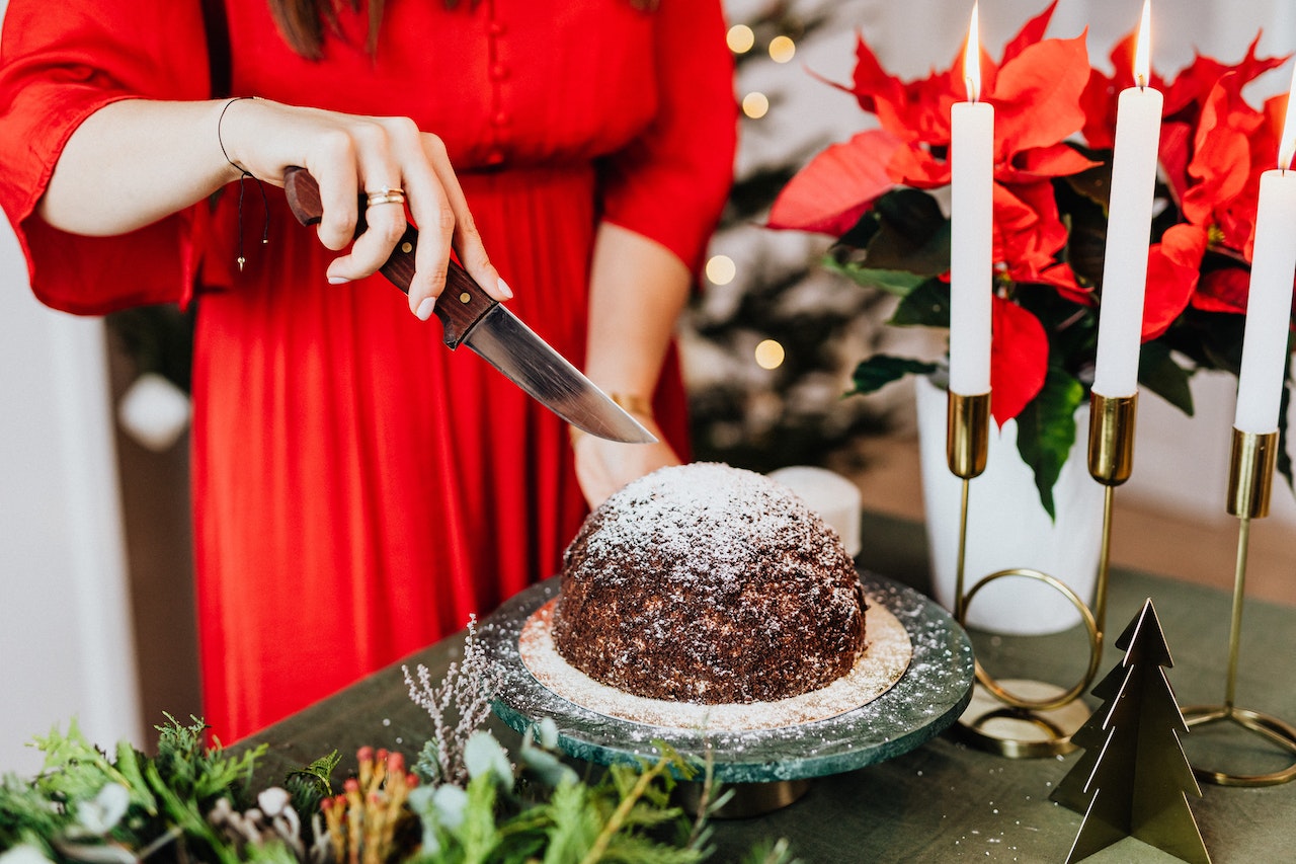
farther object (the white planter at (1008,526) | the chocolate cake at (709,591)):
white planter
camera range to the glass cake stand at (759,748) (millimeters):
781
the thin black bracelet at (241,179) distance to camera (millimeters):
882
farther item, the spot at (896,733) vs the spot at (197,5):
spot at (197,5)
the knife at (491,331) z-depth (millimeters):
857
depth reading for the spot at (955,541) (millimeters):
1056
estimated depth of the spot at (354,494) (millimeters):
1122
